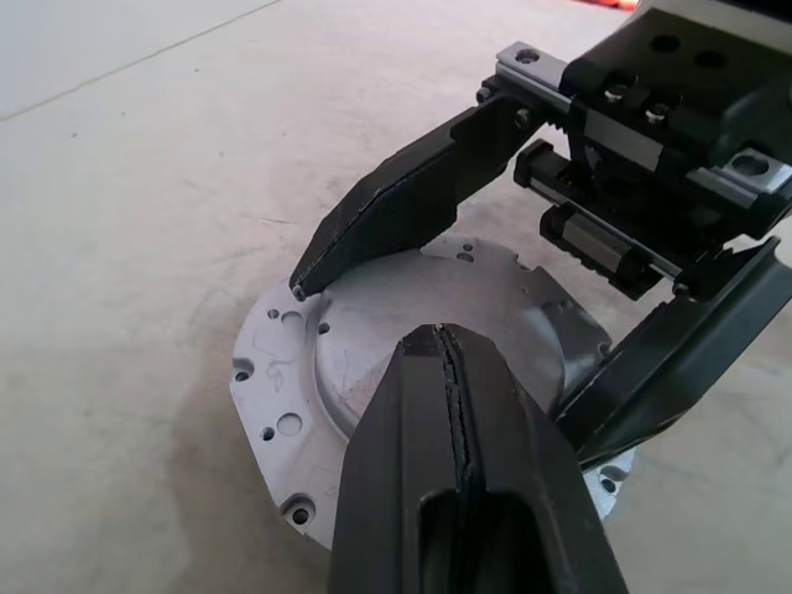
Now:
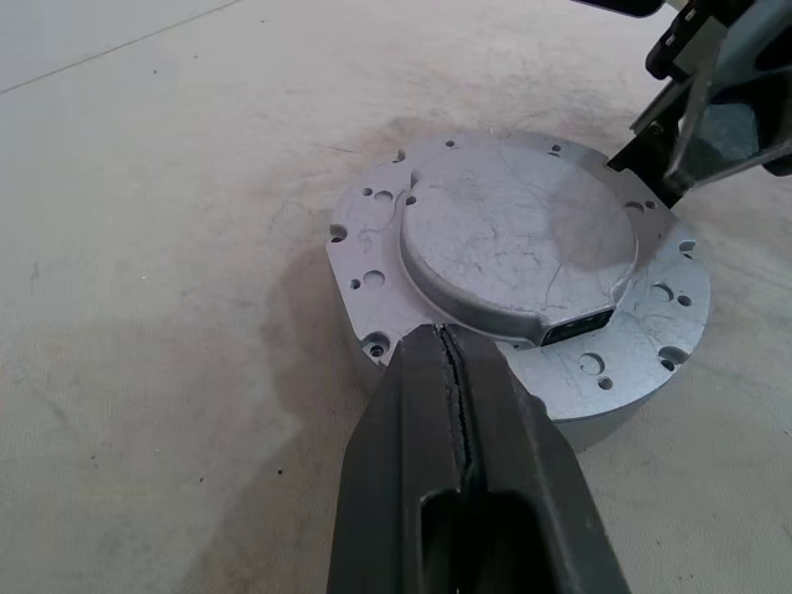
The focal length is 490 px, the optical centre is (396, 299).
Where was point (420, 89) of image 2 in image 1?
[361, 145]
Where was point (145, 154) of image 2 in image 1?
[56, 236]
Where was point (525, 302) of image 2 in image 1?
hidden
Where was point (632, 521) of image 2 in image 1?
out of view
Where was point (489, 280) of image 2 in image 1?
hidden
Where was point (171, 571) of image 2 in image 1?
out of view
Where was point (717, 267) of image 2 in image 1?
hidden
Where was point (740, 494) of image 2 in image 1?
out of view
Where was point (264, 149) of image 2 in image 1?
[190, 224]
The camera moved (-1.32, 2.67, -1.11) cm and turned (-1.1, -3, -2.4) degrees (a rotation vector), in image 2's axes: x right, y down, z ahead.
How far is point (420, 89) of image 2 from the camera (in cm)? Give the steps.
Same point in image 1: (361, 145)
Lens distortion: small
With the camera's turn undone = (361, 145) rotated by (1.1, 3, 2.4) degrees = (393, 134)
Shift in y = 134 - 89 = 45 px
Pixels from centre = 134 - 299 = -165 px
Depth = (focal length · move down - pixels from centre · move ahead) / shift = (490 · 2.67 - (-165) · (-1.11)) / 45 = (1308.3 - 183.15) / 45 = 1125.15 / 45 = 25.0 cm
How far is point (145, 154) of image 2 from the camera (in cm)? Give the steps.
Same point in image 1: (56, 236)
Lens distortion: small
With the camera's turn undone = (56, 236) rotated by (1.1, 3, 2.4) degrees = (95, 215)
Shift in y = 215 - 154 = 61 px
Pixels from centre = 215 - 299 = -84 px
Depth = (focal length · move down - pixels from centre · move ahead) / shift = (490 · 2.67 - (-84) · (-1.11)) / 61 = (1308.3 - 93.24) / 61 = 1215.06 / 61 = 19.9 cm
